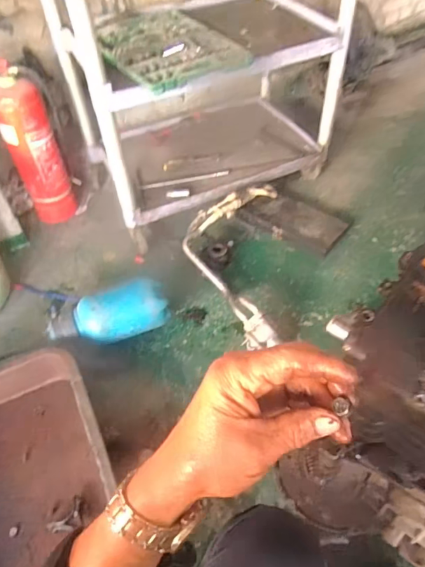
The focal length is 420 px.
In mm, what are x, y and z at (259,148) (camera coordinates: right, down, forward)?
(148, -417, 1332)

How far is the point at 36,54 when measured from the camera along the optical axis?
3.994ft

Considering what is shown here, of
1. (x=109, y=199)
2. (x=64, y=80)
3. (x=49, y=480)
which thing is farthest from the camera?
(x=109, y=199)

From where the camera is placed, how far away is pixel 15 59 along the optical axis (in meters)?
1.203

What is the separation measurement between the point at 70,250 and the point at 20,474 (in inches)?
25.70

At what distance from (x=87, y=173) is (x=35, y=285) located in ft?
1.453

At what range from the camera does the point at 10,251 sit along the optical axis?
124.1 cm

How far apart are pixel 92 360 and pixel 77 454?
8.40 inches

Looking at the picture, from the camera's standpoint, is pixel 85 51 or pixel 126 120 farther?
pixel 126 120

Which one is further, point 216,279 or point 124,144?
point 124,144

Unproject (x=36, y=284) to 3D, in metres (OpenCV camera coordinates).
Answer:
(-0.484, 0.006, 1.174)

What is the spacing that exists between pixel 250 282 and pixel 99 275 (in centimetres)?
43.0

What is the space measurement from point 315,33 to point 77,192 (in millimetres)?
856

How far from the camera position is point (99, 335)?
98.0cm

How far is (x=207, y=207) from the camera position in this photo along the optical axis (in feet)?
4.008

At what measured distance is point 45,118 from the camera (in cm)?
116.1

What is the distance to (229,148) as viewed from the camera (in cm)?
137.1

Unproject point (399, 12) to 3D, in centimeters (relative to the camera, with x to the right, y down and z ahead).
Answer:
(81.8, -117.6, 188.0)

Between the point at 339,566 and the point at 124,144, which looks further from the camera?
the point at 124,144

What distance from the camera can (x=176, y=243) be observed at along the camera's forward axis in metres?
1.235

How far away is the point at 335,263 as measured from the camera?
116.6cm

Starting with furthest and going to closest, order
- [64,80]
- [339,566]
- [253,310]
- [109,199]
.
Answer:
[109,199], [64,80], [253,310], [339,566]

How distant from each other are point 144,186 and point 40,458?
76.1 centimetres
